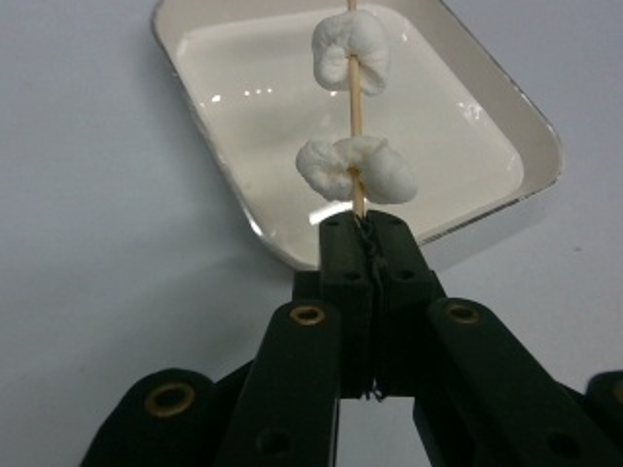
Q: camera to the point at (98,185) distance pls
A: Approximately 15 centimetres
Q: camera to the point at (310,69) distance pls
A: Approximately 20 centimetres
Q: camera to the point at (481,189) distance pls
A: Approximately 19 centimetres
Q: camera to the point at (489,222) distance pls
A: Approximately 18 centimetres
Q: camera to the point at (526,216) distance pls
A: Approximately 19 centimetres
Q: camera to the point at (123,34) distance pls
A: Approximately 19 centimetres
